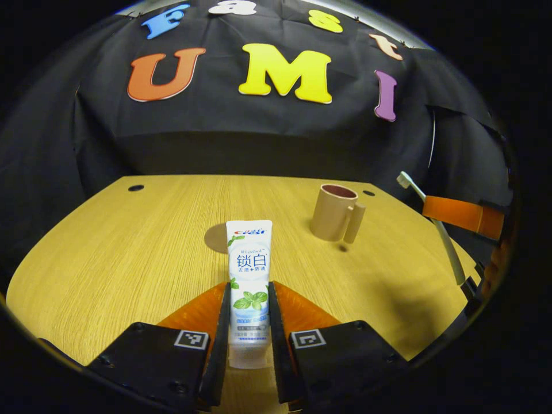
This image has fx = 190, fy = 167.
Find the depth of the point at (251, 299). Around 11 centimeters.
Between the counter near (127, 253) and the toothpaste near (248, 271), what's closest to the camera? It looks like the toothpaste is nearer.
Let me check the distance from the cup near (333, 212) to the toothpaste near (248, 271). Somewhere around 22 centimeters.
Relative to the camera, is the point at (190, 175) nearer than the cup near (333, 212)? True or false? False.
